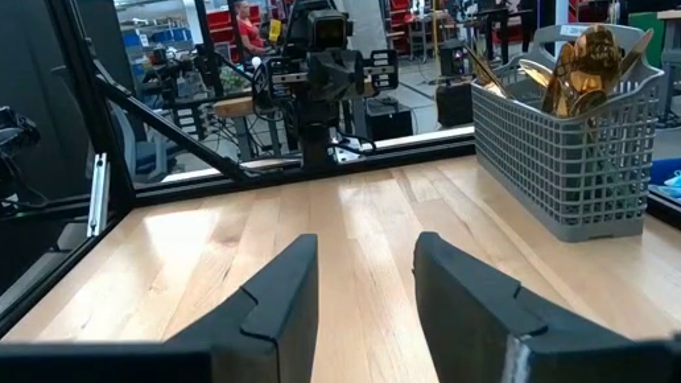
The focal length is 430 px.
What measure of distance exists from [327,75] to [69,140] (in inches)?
102.33

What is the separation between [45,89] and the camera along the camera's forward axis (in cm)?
245.8

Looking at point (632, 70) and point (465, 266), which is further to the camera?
point (632, 70)

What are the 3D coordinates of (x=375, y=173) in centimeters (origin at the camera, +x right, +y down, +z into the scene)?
(6.0, -3.1, 74.9)

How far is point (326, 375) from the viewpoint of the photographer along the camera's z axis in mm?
321

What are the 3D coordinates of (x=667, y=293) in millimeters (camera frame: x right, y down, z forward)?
(265, 83, 354)

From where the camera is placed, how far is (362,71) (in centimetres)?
57.8

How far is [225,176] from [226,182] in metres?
0.017

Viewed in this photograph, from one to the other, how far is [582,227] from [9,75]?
268.2 centimetres

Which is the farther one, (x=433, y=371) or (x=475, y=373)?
(x=433, y=371)

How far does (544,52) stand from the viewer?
1.991ft

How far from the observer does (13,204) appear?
2.617 feet

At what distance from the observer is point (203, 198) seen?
0.754m

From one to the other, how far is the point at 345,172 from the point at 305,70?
0.727ft

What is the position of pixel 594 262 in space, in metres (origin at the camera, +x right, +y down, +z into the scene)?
(0.238, 0.066, 0.409)

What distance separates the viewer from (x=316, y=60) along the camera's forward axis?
56.2cm

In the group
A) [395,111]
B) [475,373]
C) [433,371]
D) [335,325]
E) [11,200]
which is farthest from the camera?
[395,111]

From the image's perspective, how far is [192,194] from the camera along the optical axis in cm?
76.7

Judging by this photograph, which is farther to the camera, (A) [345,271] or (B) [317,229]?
(B) [317,229]

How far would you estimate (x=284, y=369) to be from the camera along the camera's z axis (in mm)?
66

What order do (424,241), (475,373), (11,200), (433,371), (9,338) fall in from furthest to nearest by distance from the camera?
1. (11,200)
2. (9,338)
3. (433,371)
4. (424,241)
5. (475,373)

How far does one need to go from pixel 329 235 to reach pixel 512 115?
27.1 cm

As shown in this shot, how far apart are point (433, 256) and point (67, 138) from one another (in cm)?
300.6
